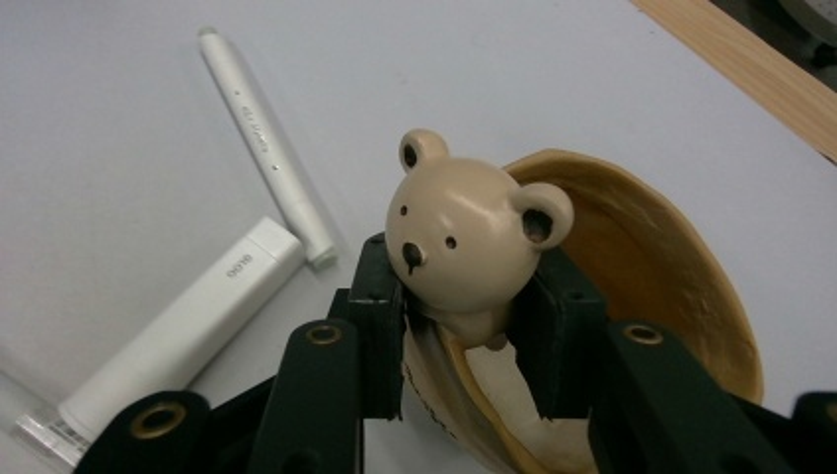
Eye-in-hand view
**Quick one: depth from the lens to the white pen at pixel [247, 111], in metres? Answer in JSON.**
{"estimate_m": 0.20}

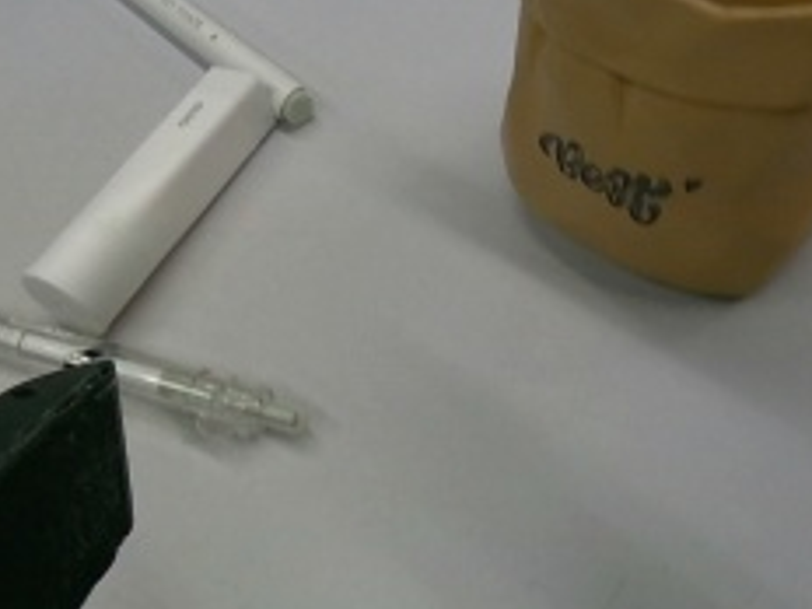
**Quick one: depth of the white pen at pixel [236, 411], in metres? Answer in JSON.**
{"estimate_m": 0.18}

